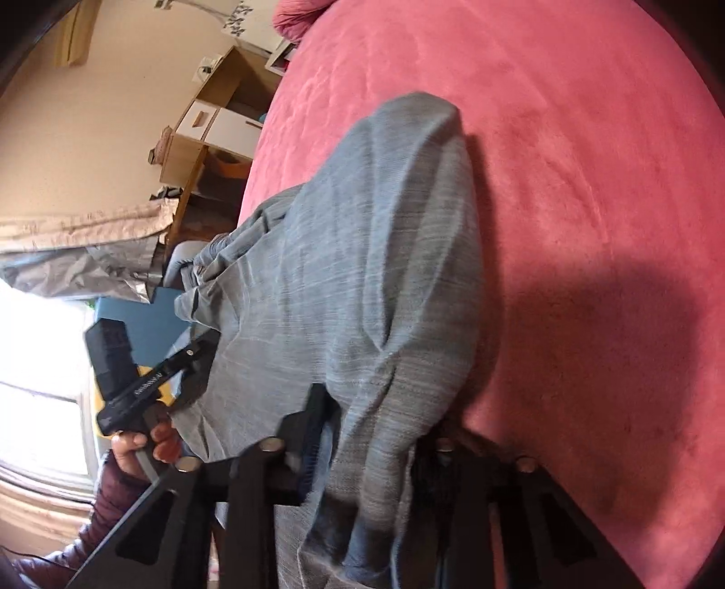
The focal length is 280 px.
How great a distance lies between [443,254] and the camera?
0.245 feet

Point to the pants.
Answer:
[363, 249]

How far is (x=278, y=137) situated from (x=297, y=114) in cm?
4.6

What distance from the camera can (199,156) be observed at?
100.2 centimetres

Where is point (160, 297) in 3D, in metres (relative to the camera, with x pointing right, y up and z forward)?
(-0.899, 0.083, 1.054)

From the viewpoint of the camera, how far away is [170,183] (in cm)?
126.1

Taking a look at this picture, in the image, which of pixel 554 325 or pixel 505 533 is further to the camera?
pixel 554 325

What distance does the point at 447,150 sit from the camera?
0.080 m

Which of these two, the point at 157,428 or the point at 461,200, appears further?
the point at 157,428

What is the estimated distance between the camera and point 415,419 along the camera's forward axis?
0.078m

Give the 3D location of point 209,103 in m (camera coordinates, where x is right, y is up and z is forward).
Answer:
(-0.785, 1.132, 1.010)

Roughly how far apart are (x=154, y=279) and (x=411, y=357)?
1387 millimetres

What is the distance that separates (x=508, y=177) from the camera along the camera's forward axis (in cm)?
8.7

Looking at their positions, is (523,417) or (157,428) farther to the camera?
(157,428)

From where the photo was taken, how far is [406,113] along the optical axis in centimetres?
8.6

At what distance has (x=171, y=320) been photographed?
1.071 meters

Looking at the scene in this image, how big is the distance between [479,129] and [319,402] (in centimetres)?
13.7

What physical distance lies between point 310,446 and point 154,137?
2.063m
